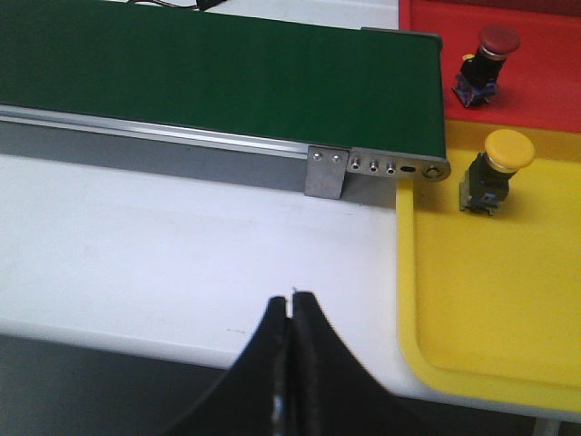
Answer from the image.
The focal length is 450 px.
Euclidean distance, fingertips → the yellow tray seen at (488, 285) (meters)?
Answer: 0.297 meters.
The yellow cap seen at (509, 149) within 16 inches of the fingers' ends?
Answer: Yes.
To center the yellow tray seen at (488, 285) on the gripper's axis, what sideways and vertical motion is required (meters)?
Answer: 0.159 meters right, 0.116 meters down.
